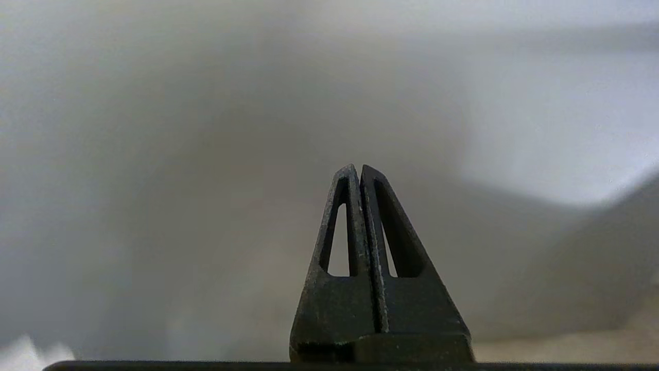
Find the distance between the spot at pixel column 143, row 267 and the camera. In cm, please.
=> 77.0 centimeters.
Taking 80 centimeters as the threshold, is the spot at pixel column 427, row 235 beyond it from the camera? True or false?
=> False.
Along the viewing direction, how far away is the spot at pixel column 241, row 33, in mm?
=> 393 millimeters.
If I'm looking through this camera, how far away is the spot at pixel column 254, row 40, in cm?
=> 39.8 centimeters.
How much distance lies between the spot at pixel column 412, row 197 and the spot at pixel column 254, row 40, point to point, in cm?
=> 31.8 centimeters.
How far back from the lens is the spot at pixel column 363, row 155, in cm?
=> 49.0 centimeters.
